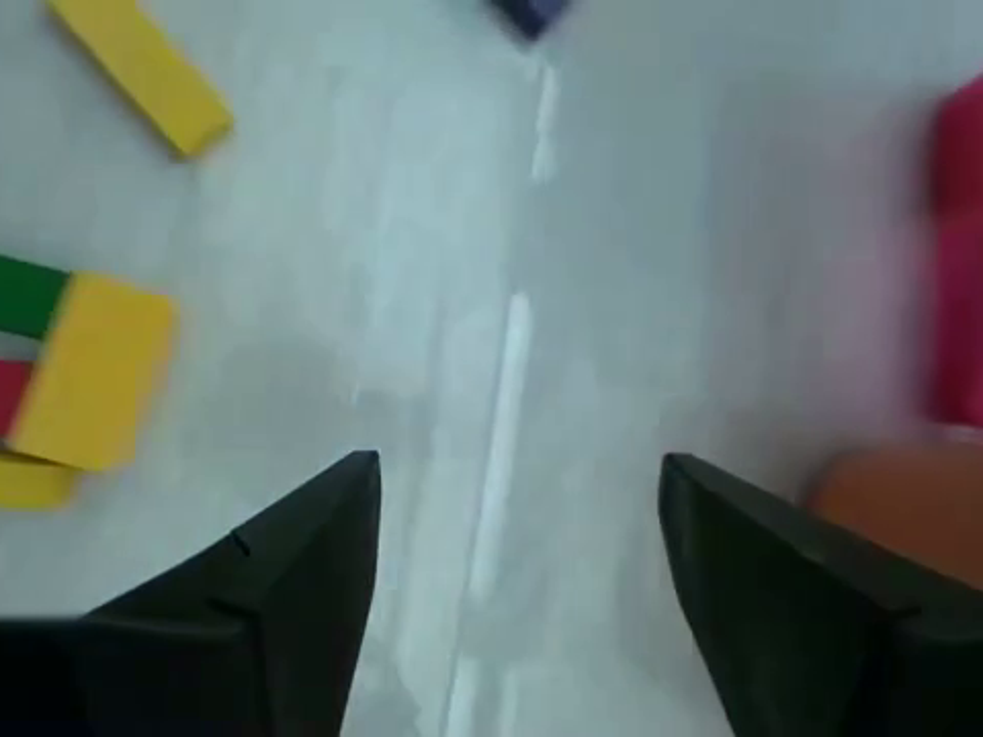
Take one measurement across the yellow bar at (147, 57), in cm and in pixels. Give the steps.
Real span ~ 2.3 cm
Edges: (117, 84), (166, 41)
Apparent span = sqrt((166 - 117)**2 + (84 - 41)**2) = 65 px
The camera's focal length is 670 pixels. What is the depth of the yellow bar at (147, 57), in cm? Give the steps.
Depth = focal length * real span / apparent span = 670 * 2.3 / 65 = 23.7 cm
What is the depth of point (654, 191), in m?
0.291
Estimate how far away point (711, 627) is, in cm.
9.5
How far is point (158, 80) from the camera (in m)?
0.231
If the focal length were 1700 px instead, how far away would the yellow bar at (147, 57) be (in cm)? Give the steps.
Depth = focal length * real span / apparent span = 1700 * 2.3 / 65 = 60.2 cm
